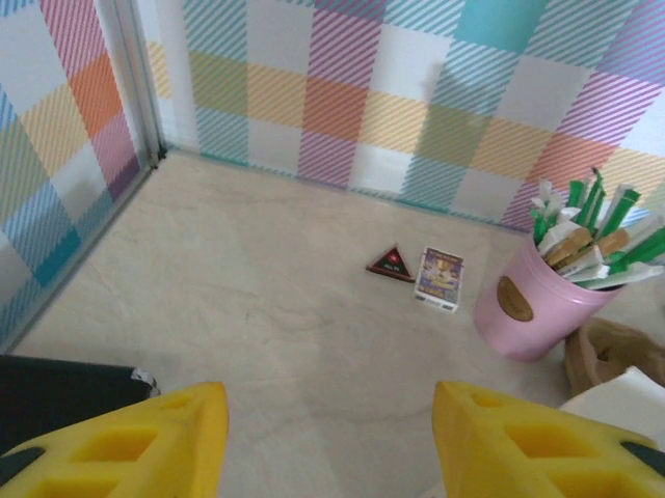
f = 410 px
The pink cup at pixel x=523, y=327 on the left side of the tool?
no

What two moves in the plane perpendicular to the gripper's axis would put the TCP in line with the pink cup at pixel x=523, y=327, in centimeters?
22.4 cm to the right, 20.9 cm down

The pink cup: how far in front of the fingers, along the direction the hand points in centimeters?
30.8 cm

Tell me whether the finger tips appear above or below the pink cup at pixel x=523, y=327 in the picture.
below

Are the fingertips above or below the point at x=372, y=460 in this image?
above

